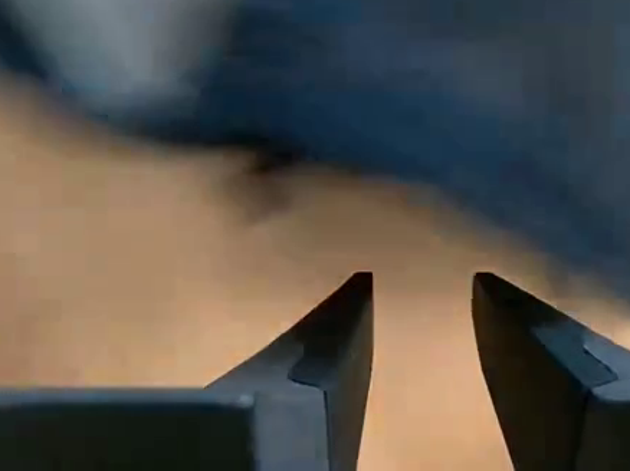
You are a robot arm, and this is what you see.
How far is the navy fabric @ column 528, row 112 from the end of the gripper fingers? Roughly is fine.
Close to 3 inches.

